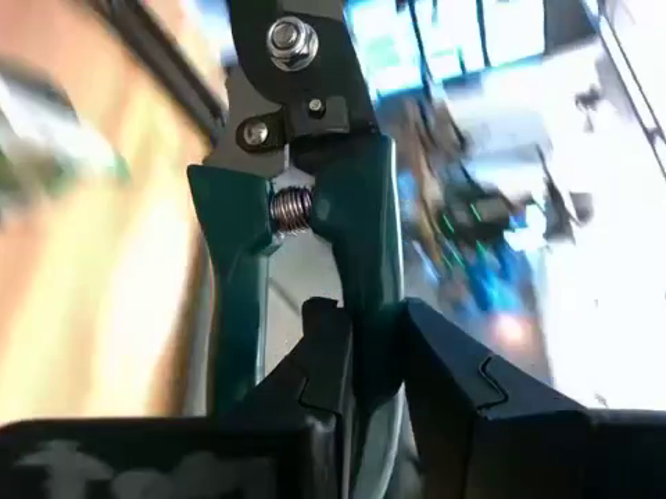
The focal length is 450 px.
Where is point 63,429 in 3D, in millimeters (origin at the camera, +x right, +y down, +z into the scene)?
(-21, 14, 35)

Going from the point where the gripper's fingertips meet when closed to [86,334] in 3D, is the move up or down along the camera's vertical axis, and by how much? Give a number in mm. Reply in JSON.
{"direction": "down", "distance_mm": 70}

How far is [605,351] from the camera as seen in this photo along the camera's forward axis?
3.771m

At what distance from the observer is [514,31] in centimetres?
451.6

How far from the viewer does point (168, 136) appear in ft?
2.132

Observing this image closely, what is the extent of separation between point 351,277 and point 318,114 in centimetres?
3.5

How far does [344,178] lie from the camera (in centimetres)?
9.5

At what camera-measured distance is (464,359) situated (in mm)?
73

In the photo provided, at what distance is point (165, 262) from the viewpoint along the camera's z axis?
598mm

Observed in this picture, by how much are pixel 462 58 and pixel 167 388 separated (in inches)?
192.72

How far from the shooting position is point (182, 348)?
1.972ft

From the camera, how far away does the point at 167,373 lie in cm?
56.6

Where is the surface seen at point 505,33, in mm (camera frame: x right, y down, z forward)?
(1762, -2200, 4540)

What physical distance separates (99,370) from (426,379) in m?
0.482

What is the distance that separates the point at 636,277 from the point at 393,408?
4.467 meters

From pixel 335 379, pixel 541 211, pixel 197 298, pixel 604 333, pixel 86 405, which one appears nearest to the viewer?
pixel 335 379

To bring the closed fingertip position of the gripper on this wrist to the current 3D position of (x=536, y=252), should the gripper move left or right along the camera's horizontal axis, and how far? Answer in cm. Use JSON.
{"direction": "right", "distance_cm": 188.2}

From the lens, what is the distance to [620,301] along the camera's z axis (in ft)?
12.381

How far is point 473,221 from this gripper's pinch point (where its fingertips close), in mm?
4124

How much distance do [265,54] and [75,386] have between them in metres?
0.455

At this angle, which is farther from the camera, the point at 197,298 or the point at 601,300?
the point at 601,300

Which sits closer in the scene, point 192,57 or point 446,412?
point 446,412

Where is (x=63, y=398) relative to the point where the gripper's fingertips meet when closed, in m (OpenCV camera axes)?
(-0.267, 0.124, 0.321)

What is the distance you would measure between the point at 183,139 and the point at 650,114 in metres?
4.182

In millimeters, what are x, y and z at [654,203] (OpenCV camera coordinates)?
(2723, -394, 3758)

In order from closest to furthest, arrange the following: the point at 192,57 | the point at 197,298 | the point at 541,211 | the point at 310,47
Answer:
the point at 310,47
the point at 197,298
the point at 192,57
the point at 541,211

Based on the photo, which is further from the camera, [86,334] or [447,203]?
[447,203]
